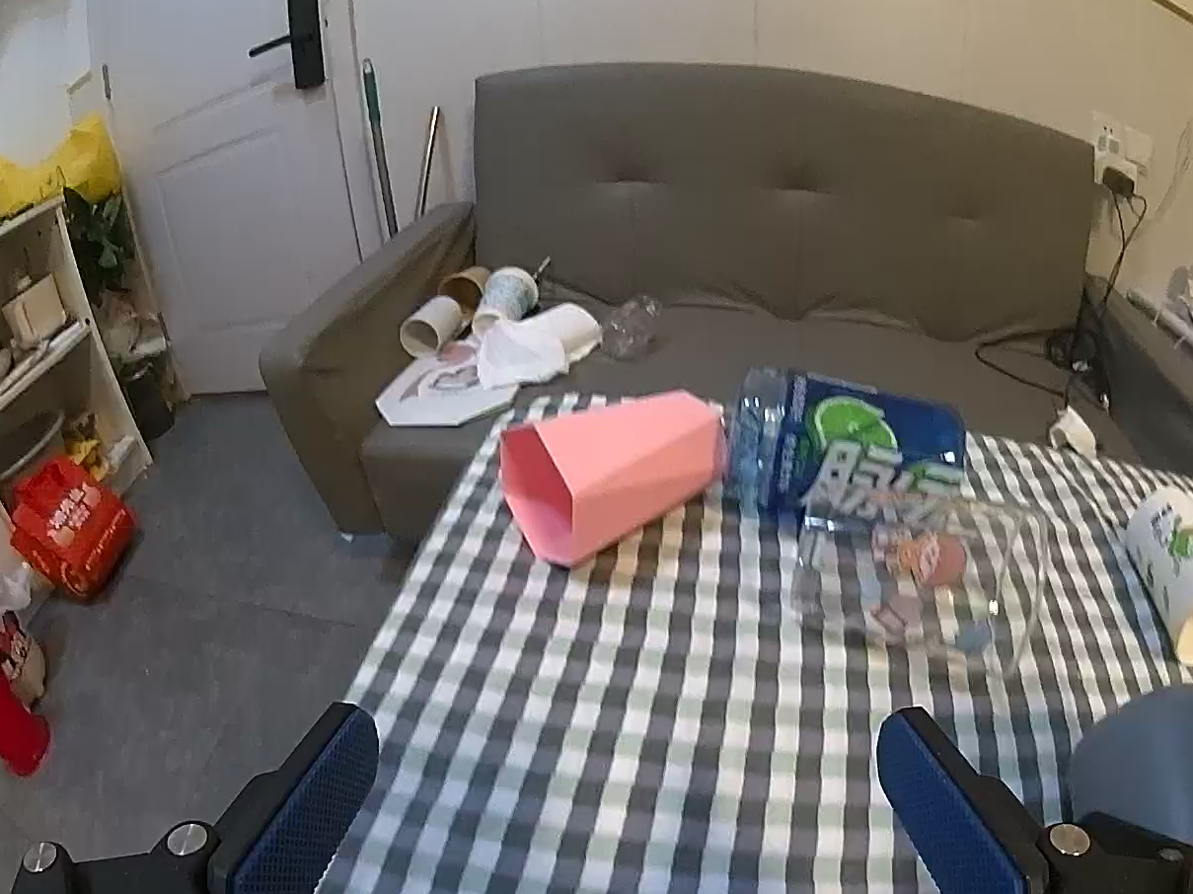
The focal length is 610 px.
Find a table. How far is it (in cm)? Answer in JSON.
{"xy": [611, 749], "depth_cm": 20.3}
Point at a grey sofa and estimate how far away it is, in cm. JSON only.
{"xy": [777, 258], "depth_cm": 92.0}
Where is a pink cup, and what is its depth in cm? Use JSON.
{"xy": [611, 487], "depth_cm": 23.9}
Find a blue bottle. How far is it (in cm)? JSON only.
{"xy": [846, 455], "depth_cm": 24.5}
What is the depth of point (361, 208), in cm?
108.3
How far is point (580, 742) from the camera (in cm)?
20.6
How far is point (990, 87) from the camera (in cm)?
71.8
